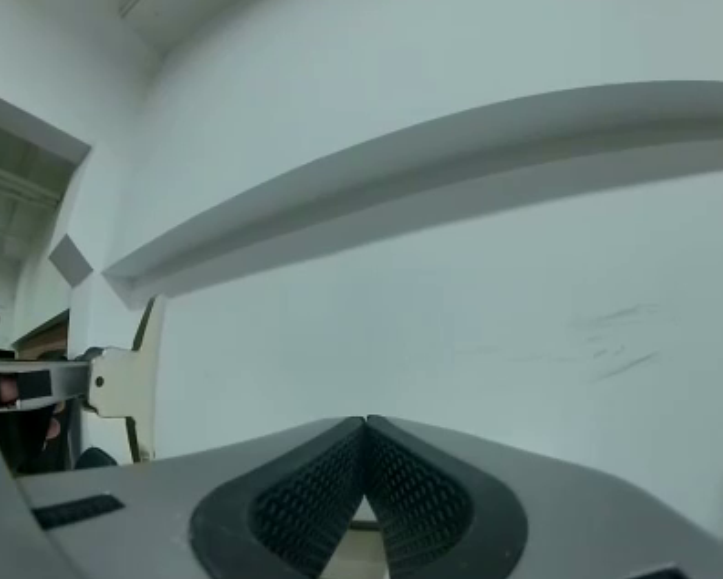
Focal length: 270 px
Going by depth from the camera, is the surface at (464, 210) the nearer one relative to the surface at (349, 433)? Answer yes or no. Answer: No.
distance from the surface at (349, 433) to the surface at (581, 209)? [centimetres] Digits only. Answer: 65.2
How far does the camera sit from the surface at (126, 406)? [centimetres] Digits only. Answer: 18.4
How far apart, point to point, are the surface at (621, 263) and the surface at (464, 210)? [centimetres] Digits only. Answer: 35.6
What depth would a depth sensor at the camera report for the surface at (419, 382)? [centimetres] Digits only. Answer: 55.5
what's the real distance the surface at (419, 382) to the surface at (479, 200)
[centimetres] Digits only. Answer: 42.2
